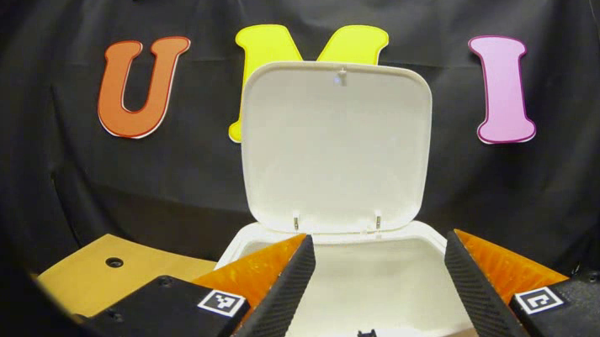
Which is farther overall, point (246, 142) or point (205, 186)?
point (205, 186)

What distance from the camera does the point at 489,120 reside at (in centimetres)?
47.5

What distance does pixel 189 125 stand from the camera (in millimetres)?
600

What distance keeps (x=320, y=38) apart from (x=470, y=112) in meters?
0.405

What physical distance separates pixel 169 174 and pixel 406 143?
1.831ft

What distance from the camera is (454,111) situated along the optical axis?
509 millimetres

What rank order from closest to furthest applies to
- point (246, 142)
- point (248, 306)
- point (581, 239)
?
1. point (248, 306)
2. point (246, 142)
3. point (581, 239)

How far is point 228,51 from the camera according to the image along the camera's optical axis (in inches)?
22.79

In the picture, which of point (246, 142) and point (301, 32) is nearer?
point (246, 142)

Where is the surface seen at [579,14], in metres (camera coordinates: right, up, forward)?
(0.709, 0.452, 0.295)

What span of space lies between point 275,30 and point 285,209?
1.621 ft

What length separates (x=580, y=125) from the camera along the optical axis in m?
0.387

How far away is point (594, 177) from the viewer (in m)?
0.395

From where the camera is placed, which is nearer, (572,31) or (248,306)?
(248,306)

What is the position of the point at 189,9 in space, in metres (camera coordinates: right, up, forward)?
(-0.342, 0.445, 0.570)

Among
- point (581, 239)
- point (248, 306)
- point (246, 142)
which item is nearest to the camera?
point (248, 306)

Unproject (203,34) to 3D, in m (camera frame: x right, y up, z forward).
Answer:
(-0.273, 0.354, 0.576)

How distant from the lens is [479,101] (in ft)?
1.577

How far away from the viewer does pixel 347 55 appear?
0.559 meters

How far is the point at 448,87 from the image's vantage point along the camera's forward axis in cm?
51.1

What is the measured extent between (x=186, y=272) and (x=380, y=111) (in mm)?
612

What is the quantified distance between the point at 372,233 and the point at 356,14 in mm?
576

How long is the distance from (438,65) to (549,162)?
40.3 cm
